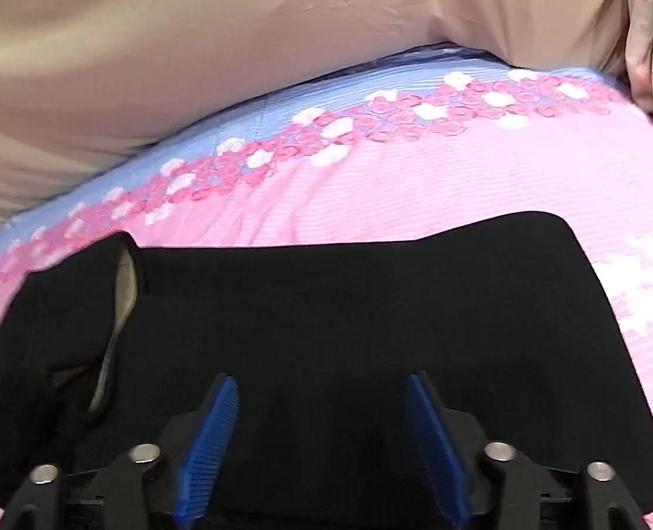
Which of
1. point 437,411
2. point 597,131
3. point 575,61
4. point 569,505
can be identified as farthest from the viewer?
point 575,61

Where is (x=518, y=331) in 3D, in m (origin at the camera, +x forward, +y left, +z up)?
(0.143, -0.085, -0.028)

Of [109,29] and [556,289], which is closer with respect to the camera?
[556,289]

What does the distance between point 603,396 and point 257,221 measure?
0.890 feet

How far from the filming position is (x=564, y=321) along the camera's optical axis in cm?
13.8

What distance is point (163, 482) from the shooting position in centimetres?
6.2

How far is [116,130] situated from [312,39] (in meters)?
0.30

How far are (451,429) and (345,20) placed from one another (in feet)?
1.38

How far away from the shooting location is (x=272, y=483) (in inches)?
5.05

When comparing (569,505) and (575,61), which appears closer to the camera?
(569,505)

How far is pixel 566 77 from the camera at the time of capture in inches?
13.67

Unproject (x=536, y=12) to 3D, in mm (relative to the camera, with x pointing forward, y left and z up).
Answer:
(308, -254, 314)

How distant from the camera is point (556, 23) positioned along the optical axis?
313 mm

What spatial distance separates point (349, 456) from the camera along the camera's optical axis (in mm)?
131

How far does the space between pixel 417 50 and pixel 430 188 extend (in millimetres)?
289

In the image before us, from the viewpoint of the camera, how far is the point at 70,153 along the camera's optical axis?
465 mm

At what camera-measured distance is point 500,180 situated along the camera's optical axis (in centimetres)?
26.0

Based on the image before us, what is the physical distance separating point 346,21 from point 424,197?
0.824 ft

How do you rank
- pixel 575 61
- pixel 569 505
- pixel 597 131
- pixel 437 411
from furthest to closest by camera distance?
pixel 575 61, pixel 597 131, pixel 437 411, pixel 569 505

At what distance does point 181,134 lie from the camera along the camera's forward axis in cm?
49.3

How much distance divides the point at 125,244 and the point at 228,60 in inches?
10.26

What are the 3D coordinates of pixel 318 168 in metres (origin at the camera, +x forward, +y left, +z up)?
(0.333, 0.007, 0.090)

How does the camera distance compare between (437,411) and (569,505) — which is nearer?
(569,505)
